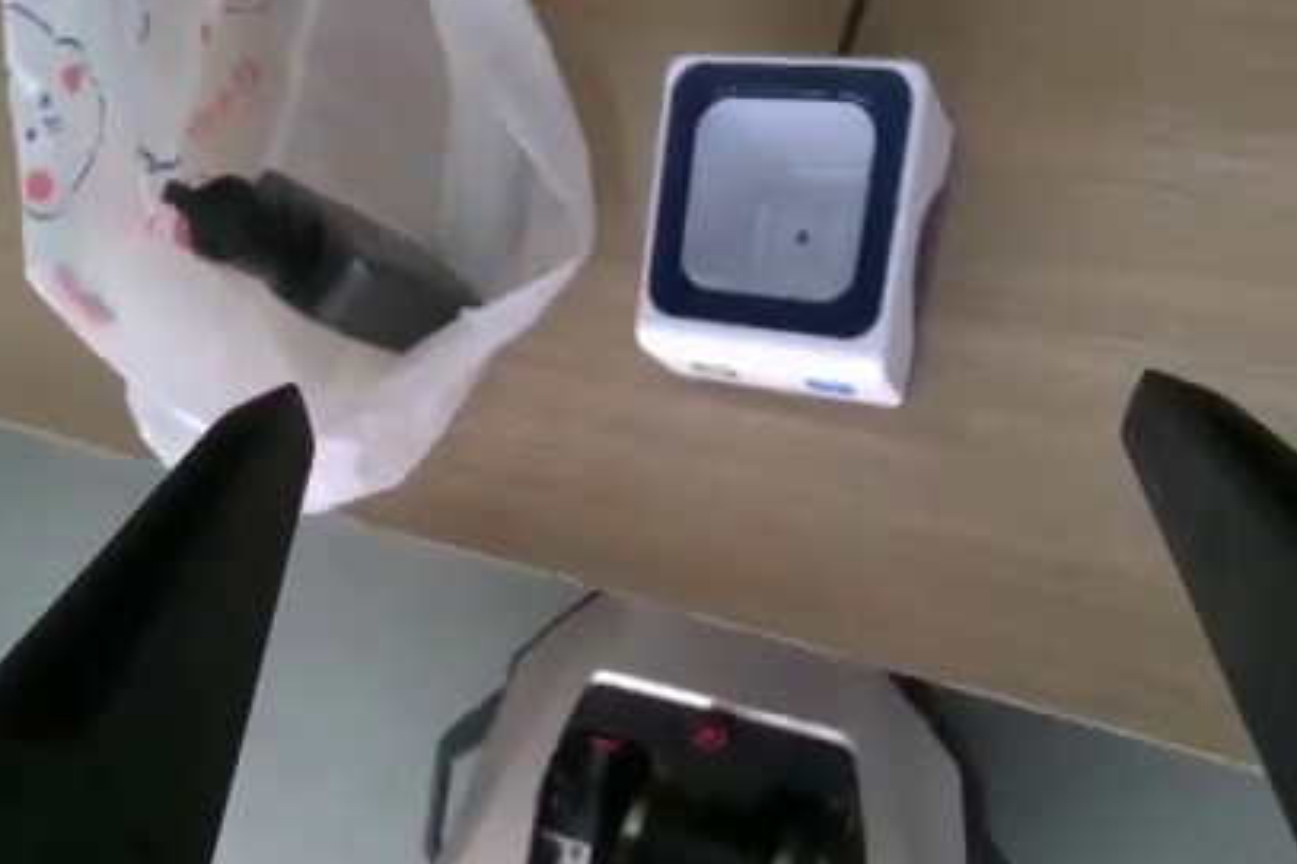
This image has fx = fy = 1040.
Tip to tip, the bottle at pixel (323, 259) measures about 0.112 m.
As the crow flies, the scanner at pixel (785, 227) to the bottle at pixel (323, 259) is 0.169 m.
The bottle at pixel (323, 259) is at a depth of 0.383 m.
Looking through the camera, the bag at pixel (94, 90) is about 0.402 m away.
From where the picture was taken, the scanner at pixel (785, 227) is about 0.356 m away.
